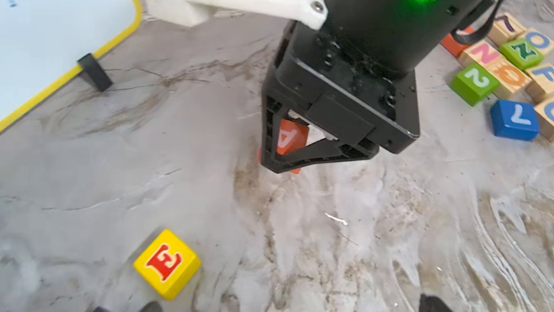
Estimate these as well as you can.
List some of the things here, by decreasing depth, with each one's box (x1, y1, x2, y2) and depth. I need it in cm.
- green letter block: [498, 39, 544, 71]; 32.6 cm
- wooden letter block: [486, 57, 531, 99]; 31.2 cm
- green letter block: [450, 62, 500, 105]; 30.8 cm
- blue letter block: [491, 100, 540, 142]; 28.7 cm
- wooden letter block: [133, 230, 200, 301]; 21.2 cm

